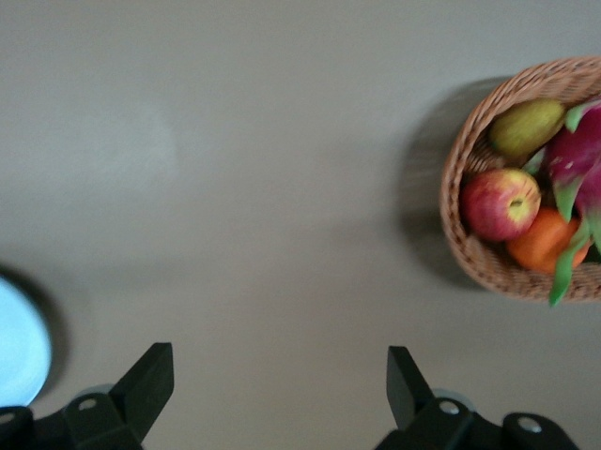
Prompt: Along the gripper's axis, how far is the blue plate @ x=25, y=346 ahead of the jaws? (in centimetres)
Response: 25 cm.

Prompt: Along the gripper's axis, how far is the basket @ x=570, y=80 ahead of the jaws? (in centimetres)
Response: 20 cm.

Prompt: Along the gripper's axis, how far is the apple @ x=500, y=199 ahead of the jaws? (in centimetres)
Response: 19 cm.

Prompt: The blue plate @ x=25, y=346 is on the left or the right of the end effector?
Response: Left.

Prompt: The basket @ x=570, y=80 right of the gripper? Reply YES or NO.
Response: YES.

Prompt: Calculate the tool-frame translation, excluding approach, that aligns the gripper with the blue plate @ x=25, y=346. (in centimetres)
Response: Left 32 cm and down 10 cm.

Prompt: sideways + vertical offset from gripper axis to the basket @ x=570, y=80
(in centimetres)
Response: Right 27 cm and up 19 cm.

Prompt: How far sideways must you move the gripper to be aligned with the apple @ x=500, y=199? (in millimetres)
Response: Right 197 mm.

